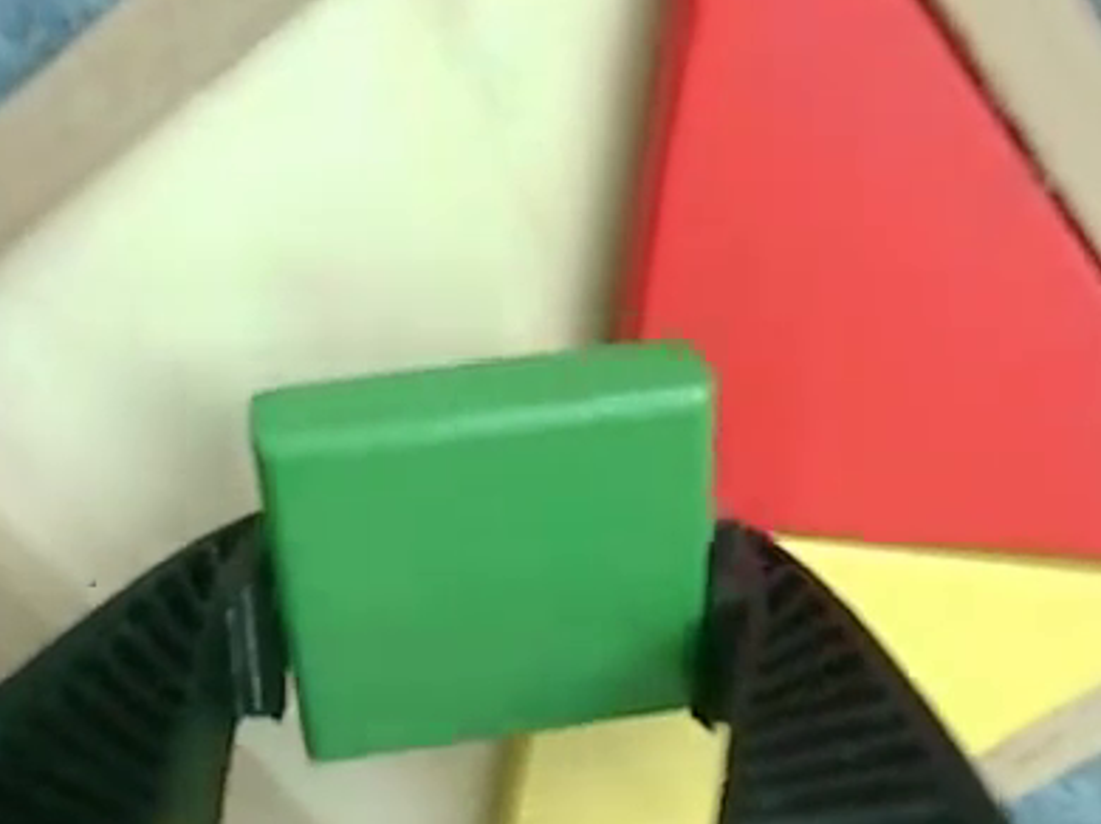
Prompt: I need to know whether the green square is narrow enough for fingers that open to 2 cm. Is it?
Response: No

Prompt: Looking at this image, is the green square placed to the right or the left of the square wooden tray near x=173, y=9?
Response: Right

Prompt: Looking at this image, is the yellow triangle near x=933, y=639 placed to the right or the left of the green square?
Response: Right

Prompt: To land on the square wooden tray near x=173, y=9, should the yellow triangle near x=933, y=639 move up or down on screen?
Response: Up

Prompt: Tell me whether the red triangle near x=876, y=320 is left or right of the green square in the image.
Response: Right

